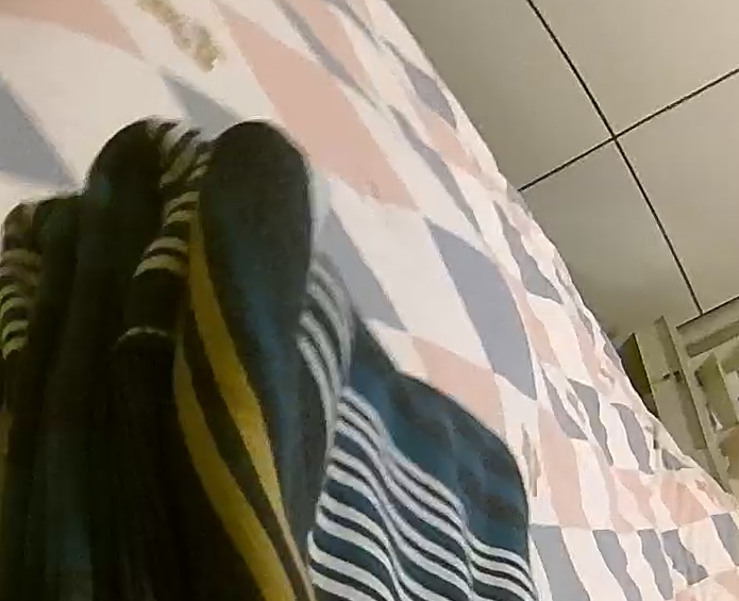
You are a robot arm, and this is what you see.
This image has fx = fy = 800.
Which is closest to the camera between the spot at column 731, row 558 and the spot at column 627, row 224? Answer: spot at column 731, row 558
By what amount is the spot at column 450, row 56 deeper than the spot at column 534, row 365 (m)? Leave out the unit. Answer: 1.36
In this picture, how far from the camera is the spot at column 634, row 282 (m)? Leave out the unit. Answer: 2.65
Estimate the distance from the camera to the spot at column 50, row 170. Measure in m. Leave out the unit. Answer: 0.32
please estimate depth for the spot at column 659, row 188
Measure in m. Leave out the unit. Answer: 2.45
